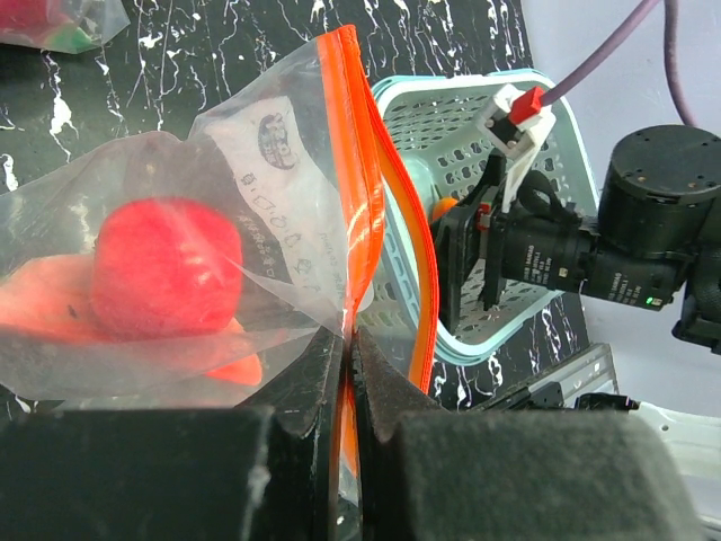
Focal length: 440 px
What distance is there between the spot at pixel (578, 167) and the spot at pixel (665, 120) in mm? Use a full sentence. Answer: A string stretched from the spot at pixel (578, 167) to the spot at pixel (665, 120) would measure 360 mm.
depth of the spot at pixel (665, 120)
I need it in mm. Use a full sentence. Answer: The z-distance from the camera to the spot at pixel (665, 120) is 667 mm.
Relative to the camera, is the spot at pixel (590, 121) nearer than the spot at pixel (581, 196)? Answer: no
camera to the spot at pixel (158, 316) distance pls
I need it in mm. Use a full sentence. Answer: From the lens, the spot at pixel (158, 316) is about 206 mm away.
